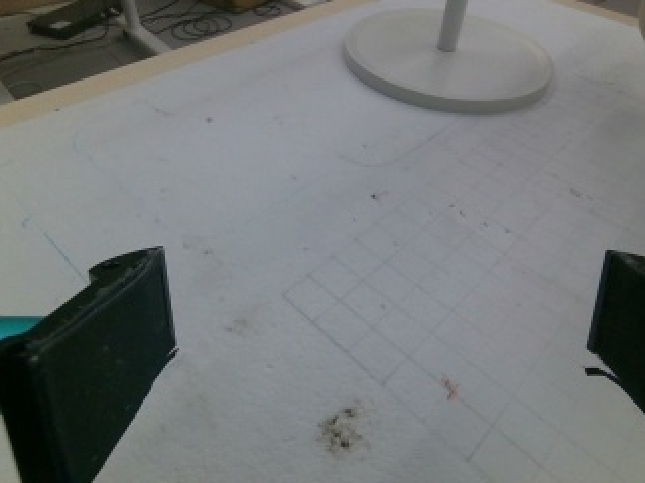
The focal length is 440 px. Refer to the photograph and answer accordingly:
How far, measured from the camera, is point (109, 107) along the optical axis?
1.191 feet

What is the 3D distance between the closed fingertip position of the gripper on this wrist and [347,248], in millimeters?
151

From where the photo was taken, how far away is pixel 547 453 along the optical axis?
186mm

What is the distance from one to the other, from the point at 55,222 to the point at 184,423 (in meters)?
0.159

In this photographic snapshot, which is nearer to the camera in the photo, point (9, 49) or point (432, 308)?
point (432, 308)

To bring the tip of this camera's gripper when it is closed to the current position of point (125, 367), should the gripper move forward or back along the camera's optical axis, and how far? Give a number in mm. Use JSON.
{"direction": "back", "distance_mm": 39}

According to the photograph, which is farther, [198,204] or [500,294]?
[198,204]

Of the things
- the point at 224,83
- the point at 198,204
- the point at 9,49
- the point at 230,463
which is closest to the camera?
the point at 230,463

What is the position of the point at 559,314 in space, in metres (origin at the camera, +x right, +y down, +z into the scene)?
(0.131, 0.041, 0.236)

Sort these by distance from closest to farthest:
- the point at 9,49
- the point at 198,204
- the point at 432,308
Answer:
1. the point at 432,308
2. the point at 198,204
3. the point at 9,49

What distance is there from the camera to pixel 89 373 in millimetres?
65

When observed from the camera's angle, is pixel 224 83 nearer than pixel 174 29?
Yes

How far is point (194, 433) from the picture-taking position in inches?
7.41

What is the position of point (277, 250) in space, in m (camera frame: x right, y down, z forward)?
(-0.027, 0.005, 0.262)

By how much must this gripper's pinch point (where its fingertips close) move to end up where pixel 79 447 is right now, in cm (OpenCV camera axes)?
(-4.7, 2.2, -5.1)

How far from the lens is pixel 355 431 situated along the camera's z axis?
19.1 cm

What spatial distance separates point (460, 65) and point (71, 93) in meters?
0.351

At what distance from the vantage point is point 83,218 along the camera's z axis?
0.274 metres

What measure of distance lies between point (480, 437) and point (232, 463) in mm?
107

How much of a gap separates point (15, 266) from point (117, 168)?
0.095 m

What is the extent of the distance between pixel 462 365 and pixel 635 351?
0.143 meters

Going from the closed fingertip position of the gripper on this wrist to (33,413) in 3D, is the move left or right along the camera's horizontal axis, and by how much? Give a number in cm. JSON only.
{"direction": "left", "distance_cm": 5.0}

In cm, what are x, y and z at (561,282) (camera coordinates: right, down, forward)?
(14.1, 2.4, 25.2)

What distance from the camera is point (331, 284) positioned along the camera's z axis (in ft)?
0.804

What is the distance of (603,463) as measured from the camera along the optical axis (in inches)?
7.23

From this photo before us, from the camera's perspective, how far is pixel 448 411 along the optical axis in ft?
0.649

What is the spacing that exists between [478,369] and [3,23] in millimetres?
2486
